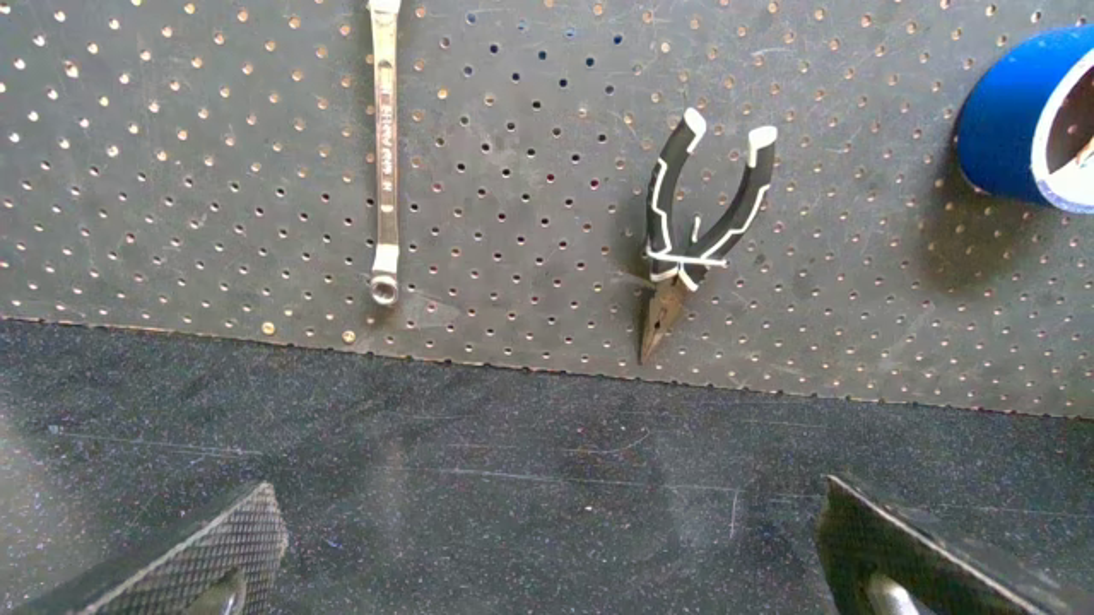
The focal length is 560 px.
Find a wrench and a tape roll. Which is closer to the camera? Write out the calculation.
Wrench: at (385, 154), depth ≈ 30.7 cm
Tape roll: at (1035, 120), depth ≈ 27.3 cm
Depths: 27.3 < 30.7
Closer to the camera: tape roll
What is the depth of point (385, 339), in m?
0.366
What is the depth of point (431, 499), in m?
0.277
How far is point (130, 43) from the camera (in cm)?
28.7
